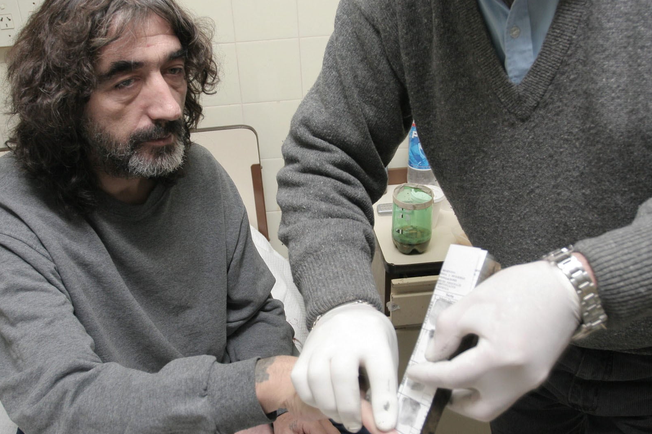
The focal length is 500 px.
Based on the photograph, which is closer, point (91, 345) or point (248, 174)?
point (91, 345)

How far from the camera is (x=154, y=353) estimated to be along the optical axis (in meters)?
1.02

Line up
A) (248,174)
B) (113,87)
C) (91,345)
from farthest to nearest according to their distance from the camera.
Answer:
1. (248,174)
2. (113,87)
3. (91,345)

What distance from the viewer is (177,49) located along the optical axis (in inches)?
39.7

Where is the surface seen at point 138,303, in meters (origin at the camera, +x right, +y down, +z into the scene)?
(-0.39, 0.18, 1.00)

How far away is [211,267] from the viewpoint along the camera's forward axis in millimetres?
1113

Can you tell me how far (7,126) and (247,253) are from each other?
1036mm

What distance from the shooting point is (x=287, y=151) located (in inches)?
31.1

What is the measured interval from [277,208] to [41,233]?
41.4 inches

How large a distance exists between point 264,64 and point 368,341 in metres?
1.32

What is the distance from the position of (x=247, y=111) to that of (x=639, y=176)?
53.0 inches

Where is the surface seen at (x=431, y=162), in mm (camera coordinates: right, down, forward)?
(166, -86, 792)

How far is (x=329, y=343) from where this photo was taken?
1.89ft

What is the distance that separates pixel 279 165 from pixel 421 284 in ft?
2.54

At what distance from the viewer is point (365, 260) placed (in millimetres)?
682

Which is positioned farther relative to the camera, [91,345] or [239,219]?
[239,219]

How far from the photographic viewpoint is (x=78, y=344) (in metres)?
0.79

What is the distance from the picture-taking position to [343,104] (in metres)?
0.75

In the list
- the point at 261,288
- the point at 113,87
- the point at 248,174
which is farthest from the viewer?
the point at 248,174

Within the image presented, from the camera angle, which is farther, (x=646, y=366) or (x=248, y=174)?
(x=248, y=174)

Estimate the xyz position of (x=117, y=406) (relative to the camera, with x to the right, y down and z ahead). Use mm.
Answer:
(-309, 282, 721)

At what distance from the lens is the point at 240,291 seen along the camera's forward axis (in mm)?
1153

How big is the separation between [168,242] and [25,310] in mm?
326
